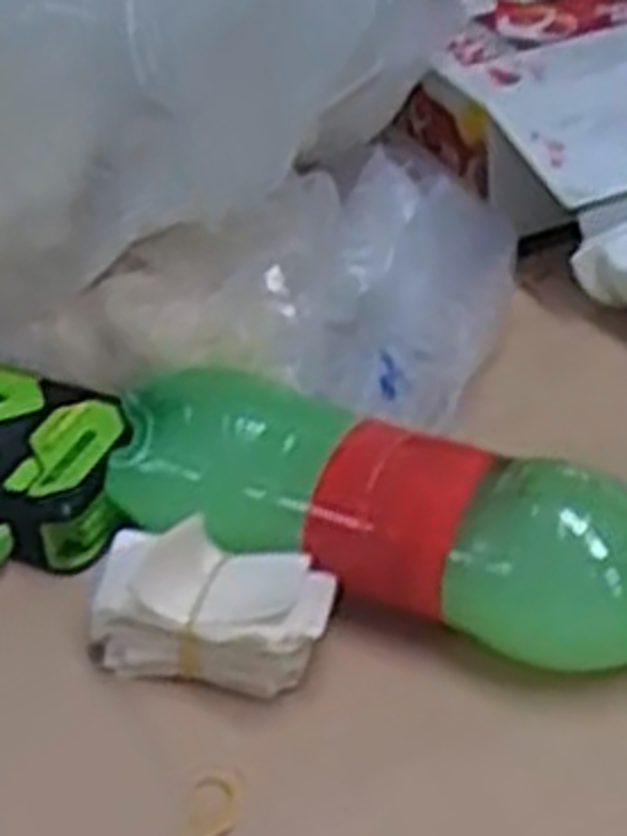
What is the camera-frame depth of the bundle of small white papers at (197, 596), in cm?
47.9
